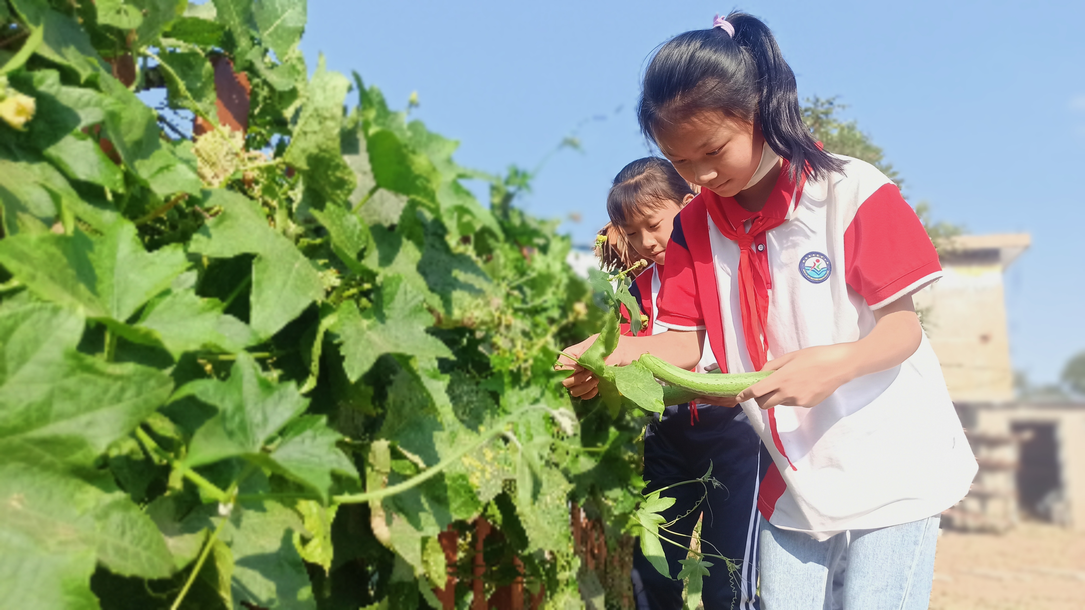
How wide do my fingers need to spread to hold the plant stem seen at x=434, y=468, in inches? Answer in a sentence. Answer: The plant stem seen at x=434, y=468 is roughly 0.3 in across.
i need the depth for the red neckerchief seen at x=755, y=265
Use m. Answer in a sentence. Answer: The depth of the red neckerchief seen at x=755, y=265 is 1.656 m.
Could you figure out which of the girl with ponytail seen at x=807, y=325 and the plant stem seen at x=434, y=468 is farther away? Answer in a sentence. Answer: Of the girl with ponytail seen at x=807, y=325 and the plant stem seen at x=434, y=468, the camera is farther from the girl with ponytail.
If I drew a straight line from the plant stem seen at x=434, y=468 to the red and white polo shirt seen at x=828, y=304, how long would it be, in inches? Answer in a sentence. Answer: The red and white polo shirt seen at x=828, y=304 lies at a distance from the plant stem seen at x=434, y=468 of about 28.0 in.
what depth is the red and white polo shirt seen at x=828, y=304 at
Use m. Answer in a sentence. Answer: Along the camera's viewing axis, the red and white polo shirt seen at x=828, y=304 is 1.596 m out.
